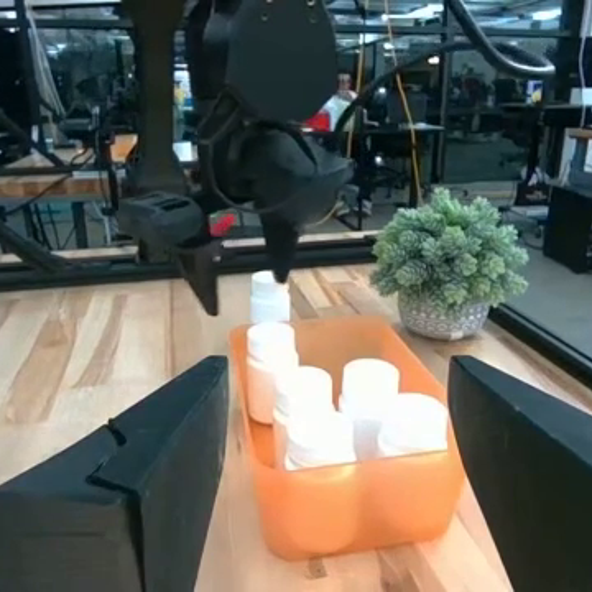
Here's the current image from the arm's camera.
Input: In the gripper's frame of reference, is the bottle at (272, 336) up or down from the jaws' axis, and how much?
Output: 115 mm down.
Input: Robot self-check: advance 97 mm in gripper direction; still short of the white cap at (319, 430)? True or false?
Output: True.
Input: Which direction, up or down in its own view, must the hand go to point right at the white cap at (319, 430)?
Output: Down.
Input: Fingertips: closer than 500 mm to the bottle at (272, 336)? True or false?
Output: True.
